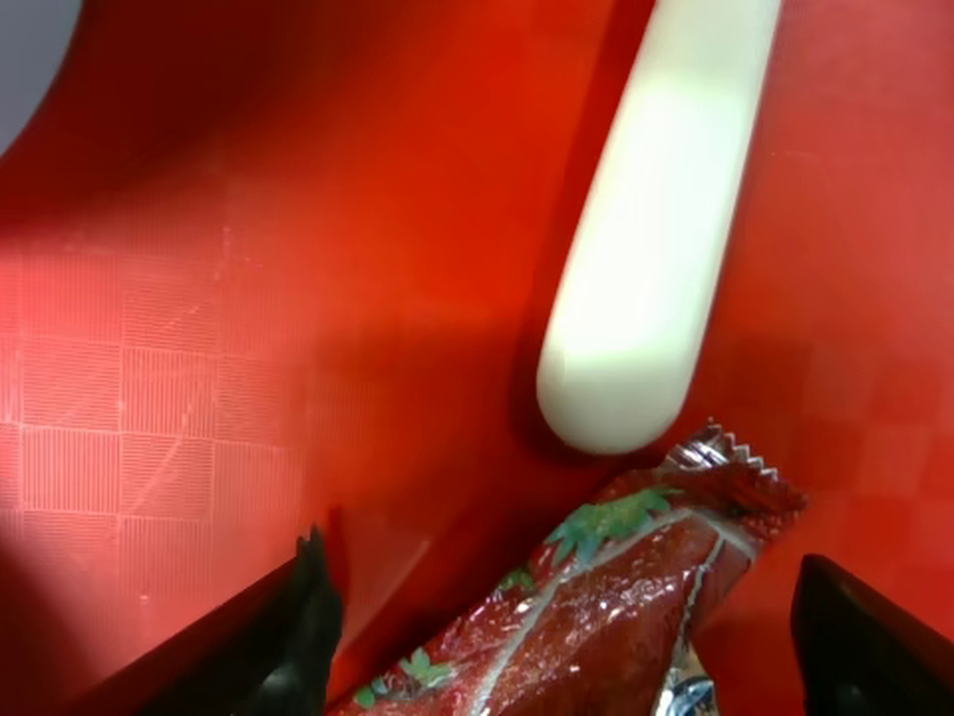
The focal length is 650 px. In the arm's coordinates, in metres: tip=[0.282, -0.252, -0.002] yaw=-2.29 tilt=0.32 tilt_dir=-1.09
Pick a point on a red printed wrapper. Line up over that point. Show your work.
Red printed wrapper: pixel (615, 567)
Going straight down, the gripper lands at: (559, 587)
Error right in the image ≈ 0.007 m
Error up in the image ≈ 0.006 m
Image right, in the arm's axes = (cos(yaw), sin(yaw)) = (cos(-2.29), sin(-2.29)) = (-0.659, -0.752)
Image up, in the arm's axes = (-sin(yaw), cos(yaw)) = (0.752, -0.659)
Move = error right · image right + error up · image up = 0.007 · (-0.659, -0.752) + 0.006 · (0.752, -0.659) = (0.000, -0.009) m
Target = tip + move = (0.282, -0.252) + (0.000, -0.009) = (0.282, -0.261) m
Length of the move = √(0.000² + (-0.009)²) = 0.009 m
Lined up before moving (within 0.02 m)? 0.009 < 0.02, so yes
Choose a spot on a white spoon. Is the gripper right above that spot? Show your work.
White spoon: pixel (654, 221)
Going straight down, the gripper lands at: (559, 587)
Error right in the image ≈ 0.012 m
Error up in the image ≈ 0.053 m
Image right, in the arm's axes = (cos(yaw), sin(yaw)) = (cos(-2.29), sin(-2.29)) = (-0.659, -0.752)
Image up, in the arm's axes = (-sin(yaw), cos(yaw)) = (0.752, -0.659)
Move = error right · image right + error up · image up = 0.012 · (-0.659, -0.752) + 0.053 · (0.752, -0.659) = (0.032, -0.044) m
Target = tip + move = (0.282, -0.252) + (0.032, -0.044) = (0.314, -0.296) m
Length of the move = √(0.032² + (-0.044)²) = 0.054 m
Lined up (within 0.02 m)? 0.054 ≥ 0.02, so no
